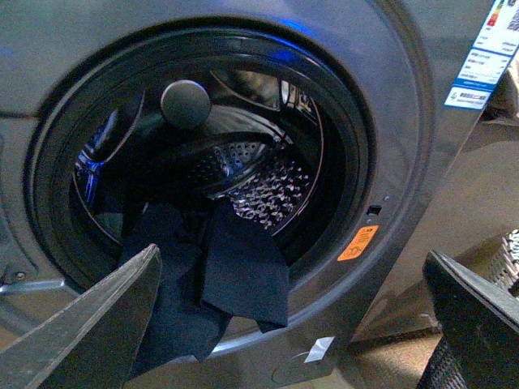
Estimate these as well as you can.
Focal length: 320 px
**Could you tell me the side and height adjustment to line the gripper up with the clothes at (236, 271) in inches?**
1.6 inches left, then 9.2 inches down

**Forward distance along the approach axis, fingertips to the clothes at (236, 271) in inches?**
9.8 inches

